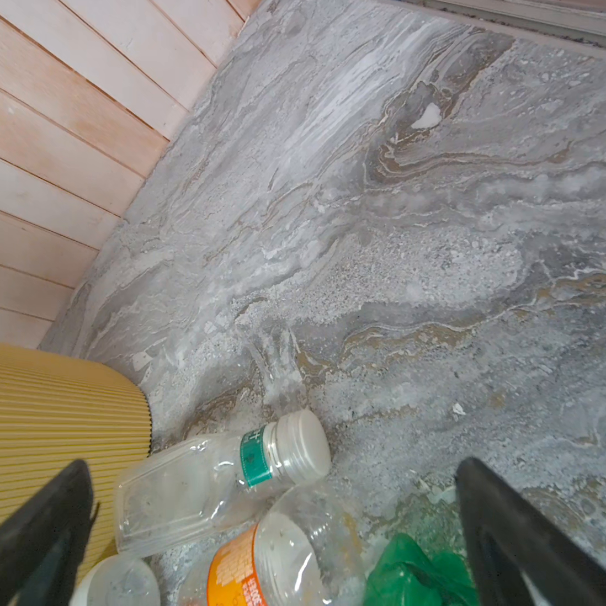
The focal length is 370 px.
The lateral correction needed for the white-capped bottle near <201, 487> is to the left.
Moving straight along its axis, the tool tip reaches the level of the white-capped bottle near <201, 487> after 9.9 centimeters.
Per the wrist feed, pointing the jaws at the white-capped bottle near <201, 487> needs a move down.
